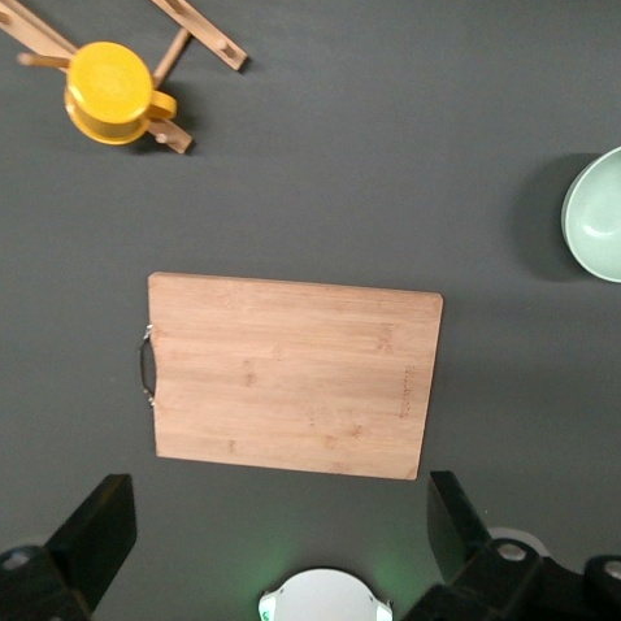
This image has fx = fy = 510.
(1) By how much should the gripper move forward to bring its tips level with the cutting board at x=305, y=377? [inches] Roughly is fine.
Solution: 17 in
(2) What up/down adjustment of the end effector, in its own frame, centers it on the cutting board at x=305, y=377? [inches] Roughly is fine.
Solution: 2 in down
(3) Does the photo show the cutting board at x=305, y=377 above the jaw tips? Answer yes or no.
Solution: yes
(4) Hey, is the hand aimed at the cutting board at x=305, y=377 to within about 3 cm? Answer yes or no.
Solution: no
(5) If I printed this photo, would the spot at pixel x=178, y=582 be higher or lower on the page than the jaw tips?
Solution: lower
